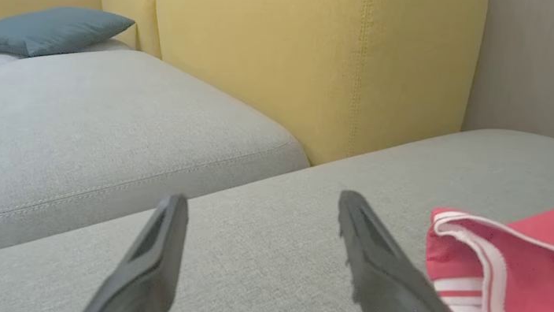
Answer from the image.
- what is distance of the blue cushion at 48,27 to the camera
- about 139.0 centimeters
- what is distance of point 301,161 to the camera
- about 66.5 centimeters
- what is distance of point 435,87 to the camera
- about 67.2 centimeters
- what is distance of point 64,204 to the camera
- about 47.2 centimeters
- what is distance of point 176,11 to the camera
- about 124.1 centimeters
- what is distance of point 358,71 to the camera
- about 60.5 centimeters
